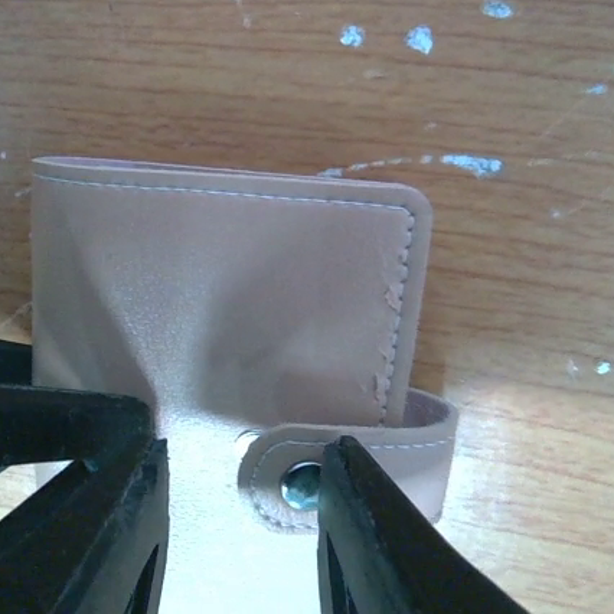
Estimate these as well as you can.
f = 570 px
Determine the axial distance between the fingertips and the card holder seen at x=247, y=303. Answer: roughly 1.7cm
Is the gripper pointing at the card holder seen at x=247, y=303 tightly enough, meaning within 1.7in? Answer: yes
